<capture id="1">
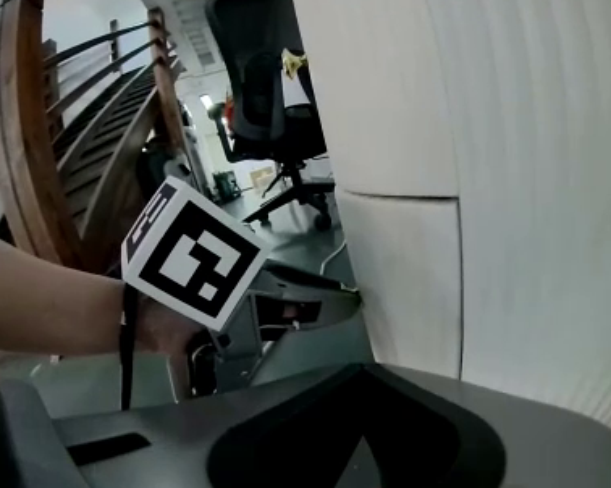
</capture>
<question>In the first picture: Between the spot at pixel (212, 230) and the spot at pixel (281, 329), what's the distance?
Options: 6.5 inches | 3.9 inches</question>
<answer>3.9 inches</answer>
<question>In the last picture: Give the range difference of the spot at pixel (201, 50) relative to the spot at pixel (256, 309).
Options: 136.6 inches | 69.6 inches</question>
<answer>136.6 inches</answer>
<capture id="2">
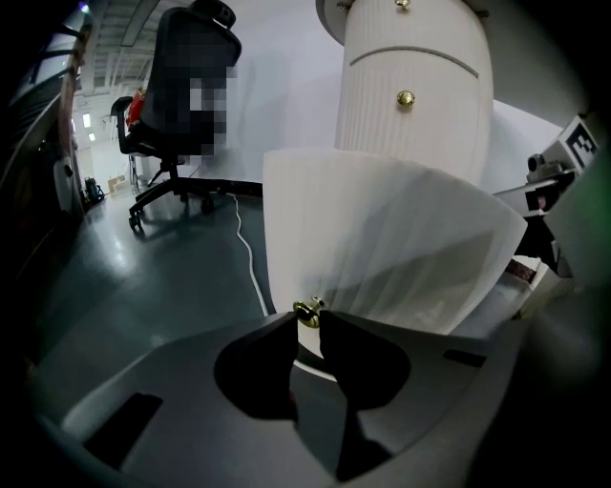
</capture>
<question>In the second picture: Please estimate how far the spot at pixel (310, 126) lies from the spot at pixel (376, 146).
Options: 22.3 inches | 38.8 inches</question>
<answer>22.3 inches</answer>
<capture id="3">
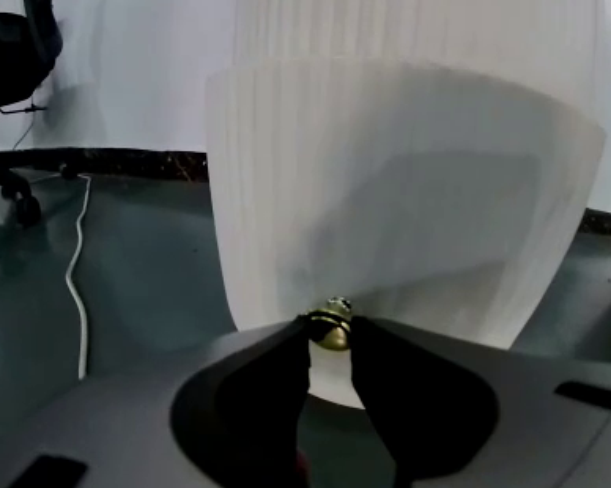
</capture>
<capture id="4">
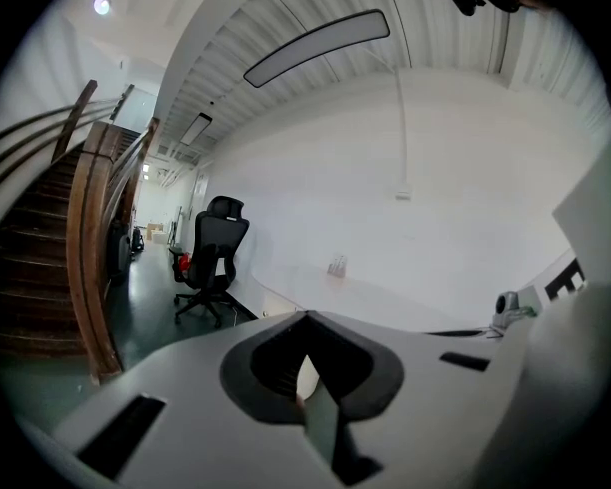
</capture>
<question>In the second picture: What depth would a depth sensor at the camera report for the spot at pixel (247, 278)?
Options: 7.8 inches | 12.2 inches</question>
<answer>12.2 inches</answer>
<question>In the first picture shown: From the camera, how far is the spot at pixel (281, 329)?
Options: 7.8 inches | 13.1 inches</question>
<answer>7.8 inches</answer>
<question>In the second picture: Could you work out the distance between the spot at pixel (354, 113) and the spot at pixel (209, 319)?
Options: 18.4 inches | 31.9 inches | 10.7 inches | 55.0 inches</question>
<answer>18.4 inches</answer>
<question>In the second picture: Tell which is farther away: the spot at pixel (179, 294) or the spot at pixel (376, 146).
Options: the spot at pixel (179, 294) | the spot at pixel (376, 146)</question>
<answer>the spot at pixel (179, 294)</answer>
